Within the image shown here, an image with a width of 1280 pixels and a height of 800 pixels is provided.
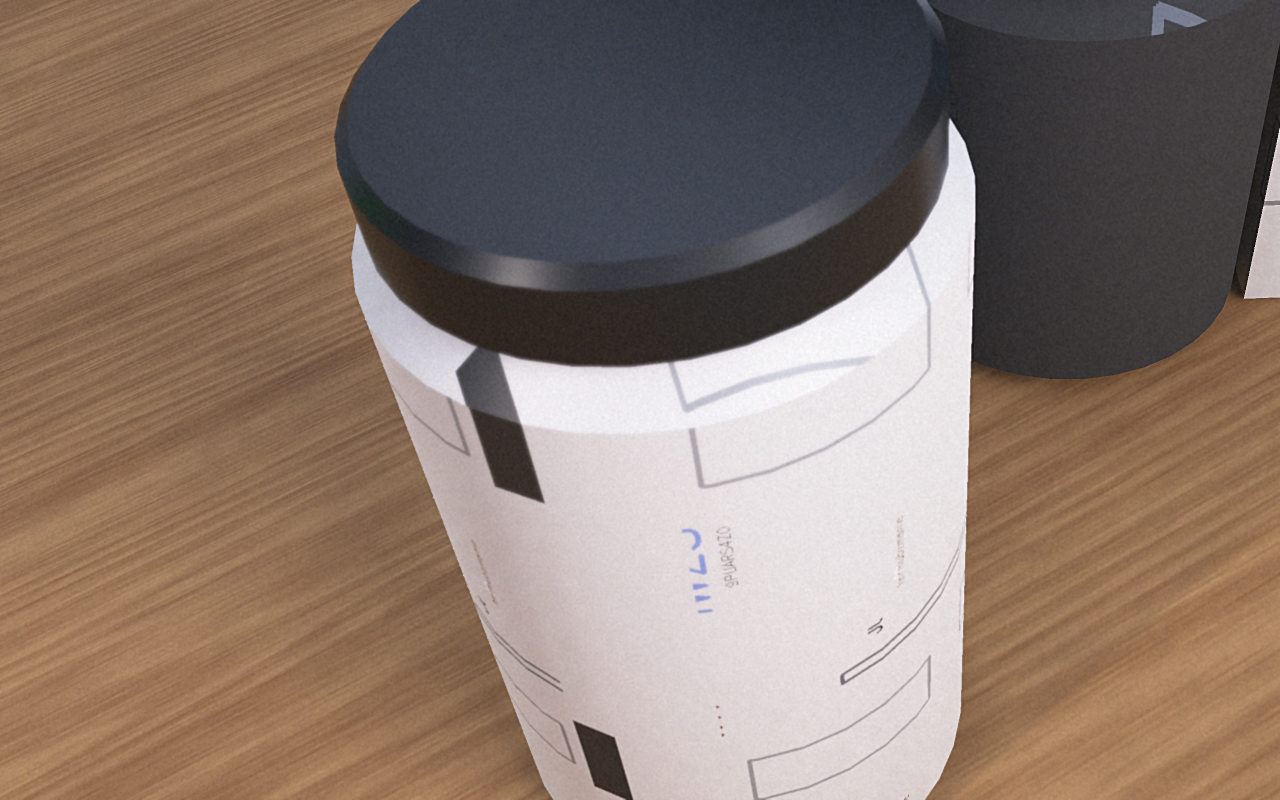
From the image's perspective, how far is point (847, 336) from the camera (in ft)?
0.528

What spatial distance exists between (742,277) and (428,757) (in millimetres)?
153

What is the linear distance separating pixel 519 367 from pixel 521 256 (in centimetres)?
1.6

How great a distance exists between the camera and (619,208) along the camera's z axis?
0.503 ft

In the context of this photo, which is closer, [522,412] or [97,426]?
[522,412]

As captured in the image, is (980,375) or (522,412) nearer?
(522,412)

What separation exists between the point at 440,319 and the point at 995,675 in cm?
14.7

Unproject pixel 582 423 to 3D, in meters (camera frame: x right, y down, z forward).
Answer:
(-0.006, 0.003, 0.160)

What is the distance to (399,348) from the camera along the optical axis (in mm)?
172

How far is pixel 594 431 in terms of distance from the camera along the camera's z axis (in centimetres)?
16.0

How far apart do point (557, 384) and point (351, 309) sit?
0.683ft

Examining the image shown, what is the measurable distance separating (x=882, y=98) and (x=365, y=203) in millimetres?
57

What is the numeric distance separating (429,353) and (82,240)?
0.259 metres

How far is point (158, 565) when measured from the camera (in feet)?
1.024

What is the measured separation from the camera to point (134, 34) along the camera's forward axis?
46.2 centimetres

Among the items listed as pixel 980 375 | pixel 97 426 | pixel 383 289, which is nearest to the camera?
pixel 383 289

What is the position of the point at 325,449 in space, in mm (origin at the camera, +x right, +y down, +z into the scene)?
(-69, 11, 328)

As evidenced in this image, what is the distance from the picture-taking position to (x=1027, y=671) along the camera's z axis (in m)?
0.266

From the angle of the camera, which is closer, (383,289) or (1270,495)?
(383,289)

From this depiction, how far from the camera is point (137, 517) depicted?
1.057 feet

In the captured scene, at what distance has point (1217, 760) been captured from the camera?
24.9 centimetres

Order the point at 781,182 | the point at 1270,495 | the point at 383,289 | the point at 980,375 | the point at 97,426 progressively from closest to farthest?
1. the point at 781,182
2. the point at 383,289
3. the point at 1270,495
4. the point at 980,375
5. the point at 97,426

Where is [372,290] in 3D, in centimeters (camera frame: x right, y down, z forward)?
(-3.2, -1.3, 17.8)
